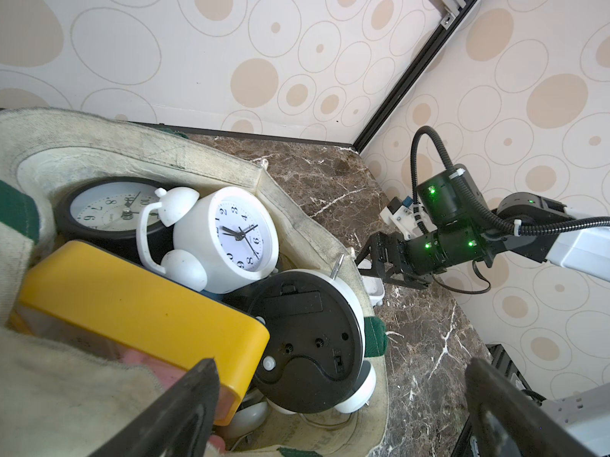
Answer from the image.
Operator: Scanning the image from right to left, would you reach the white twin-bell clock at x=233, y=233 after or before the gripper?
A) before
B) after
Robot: B
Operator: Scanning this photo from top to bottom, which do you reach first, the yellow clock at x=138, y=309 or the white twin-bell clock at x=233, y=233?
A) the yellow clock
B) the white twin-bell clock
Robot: B
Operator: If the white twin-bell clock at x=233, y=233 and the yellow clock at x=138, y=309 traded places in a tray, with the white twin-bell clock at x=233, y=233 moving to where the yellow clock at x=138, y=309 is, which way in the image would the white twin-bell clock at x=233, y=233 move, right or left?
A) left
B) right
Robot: A
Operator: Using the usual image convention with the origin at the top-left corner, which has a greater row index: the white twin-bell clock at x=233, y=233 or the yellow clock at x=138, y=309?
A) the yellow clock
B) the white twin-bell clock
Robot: A
